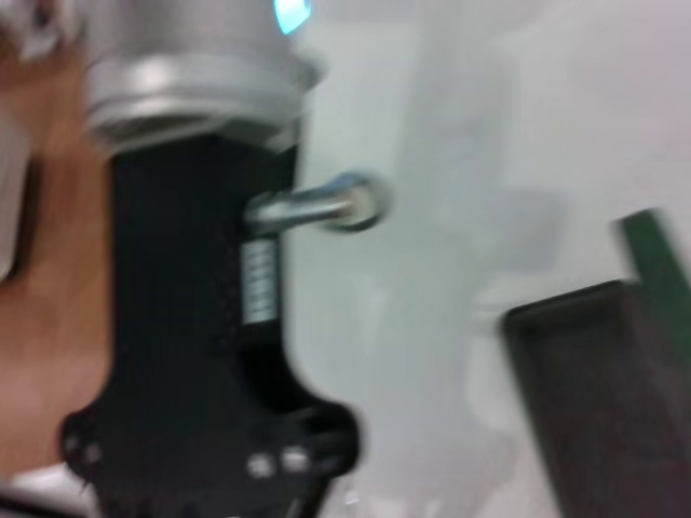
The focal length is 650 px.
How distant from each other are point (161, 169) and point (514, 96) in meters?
0.277

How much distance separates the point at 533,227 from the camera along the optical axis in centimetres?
35.3

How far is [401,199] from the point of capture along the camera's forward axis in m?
0.378

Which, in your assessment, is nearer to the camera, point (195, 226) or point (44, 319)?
point (195, 226)

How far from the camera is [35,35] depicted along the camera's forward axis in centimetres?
167.1

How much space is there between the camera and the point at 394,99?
414 mm

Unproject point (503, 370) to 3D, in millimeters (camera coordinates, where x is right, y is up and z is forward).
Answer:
(74, -54, 320)

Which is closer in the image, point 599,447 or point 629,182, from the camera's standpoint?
point 599,447

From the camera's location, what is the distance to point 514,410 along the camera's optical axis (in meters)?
0.310

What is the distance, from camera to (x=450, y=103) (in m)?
0.404

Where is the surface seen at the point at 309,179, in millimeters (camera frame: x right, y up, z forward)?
(-26, 49, 396)

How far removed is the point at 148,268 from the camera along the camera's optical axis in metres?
0.176

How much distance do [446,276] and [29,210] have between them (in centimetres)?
146.8

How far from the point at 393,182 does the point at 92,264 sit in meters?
1.230

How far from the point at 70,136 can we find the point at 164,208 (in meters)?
1.643

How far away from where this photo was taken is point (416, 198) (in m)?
0.376

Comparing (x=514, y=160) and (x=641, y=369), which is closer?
(x=641, y=369)

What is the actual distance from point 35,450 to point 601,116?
1.257 metres

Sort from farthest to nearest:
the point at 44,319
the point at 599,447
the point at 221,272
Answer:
1. the point at 44,319
2. the point at 599,447
3. the point at 221,272

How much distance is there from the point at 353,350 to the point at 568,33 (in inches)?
9.52

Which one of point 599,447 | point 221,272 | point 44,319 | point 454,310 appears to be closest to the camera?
point 221,272

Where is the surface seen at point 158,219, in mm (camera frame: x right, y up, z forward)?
(-52, 11, 175)

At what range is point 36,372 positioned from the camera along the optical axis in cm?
135.6
